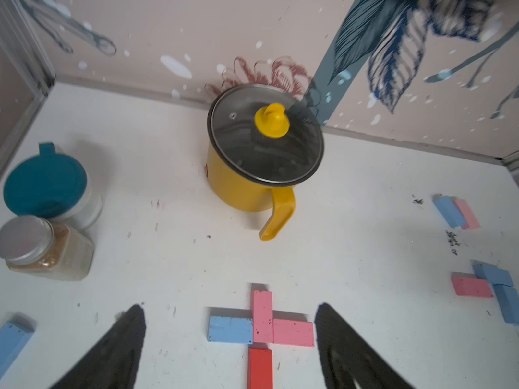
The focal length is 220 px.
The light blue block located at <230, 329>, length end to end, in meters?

About 0.061 m

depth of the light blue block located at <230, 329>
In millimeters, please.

About 293 mm

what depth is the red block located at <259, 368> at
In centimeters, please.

About 28.0 cm

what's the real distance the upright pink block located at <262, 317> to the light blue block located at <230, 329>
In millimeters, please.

About 48 mm

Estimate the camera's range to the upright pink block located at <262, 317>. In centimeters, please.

About 30.6 cm

